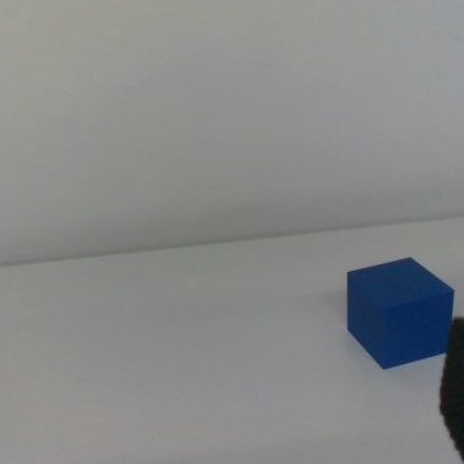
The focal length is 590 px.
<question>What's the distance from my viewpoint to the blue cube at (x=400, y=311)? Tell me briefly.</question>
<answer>Roughly 0.387 m.</answer>
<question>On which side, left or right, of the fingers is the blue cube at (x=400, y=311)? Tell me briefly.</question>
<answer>Looks like right.</answer>
